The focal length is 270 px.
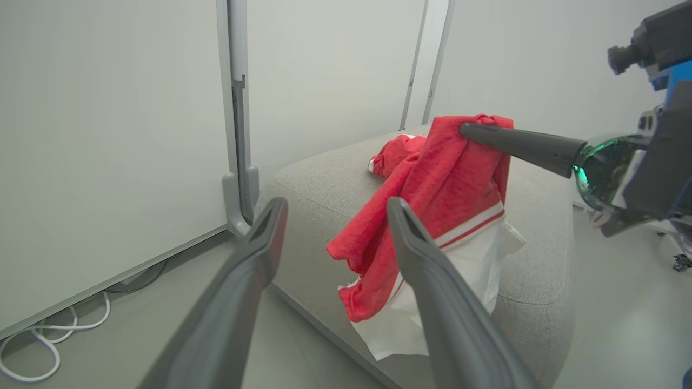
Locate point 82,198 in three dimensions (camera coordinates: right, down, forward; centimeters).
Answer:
(-50.0, 2.4, 48.1)

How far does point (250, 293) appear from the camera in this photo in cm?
7.2

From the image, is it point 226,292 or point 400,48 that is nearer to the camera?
point 226,292

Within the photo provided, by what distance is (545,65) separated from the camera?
1070mm

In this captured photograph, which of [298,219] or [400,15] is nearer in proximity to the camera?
[298,219]

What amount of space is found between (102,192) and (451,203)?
2.097ft

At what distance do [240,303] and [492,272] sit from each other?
22.5 cm

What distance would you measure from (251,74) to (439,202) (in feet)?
2.120

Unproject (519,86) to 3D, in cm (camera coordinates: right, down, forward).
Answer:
(78.3, -44.9, 116.0)

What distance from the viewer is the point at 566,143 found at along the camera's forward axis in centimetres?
16.1

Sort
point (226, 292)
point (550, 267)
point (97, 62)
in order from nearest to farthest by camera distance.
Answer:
1. point (226, 292)
2. point (550, 267)
3. point (97, 62)

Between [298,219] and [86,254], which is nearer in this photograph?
[298,219]

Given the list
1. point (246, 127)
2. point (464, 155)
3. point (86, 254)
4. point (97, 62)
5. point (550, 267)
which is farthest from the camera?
point (246, 127)

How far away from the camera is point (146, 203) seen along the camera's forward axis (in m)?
0.580

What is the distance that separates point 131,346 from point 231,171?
1.477ft

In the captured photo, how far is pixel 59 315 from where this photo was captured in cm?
54.0

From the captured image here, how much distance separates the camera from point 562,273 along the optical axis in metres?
0.338

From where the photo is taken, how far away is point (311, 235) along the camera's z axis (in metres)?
0.444

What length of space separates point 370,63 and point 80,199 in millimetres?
1023

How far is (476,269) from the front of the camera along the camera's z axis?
0.217 m

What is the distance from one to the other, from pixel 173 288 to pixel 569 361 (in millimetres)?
962

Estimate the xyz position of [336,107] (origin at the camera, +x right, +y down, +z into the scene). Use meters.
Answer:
(-0.034, -0.308, 1.025)

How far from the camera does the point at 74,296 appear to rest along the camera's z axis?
1.692ft
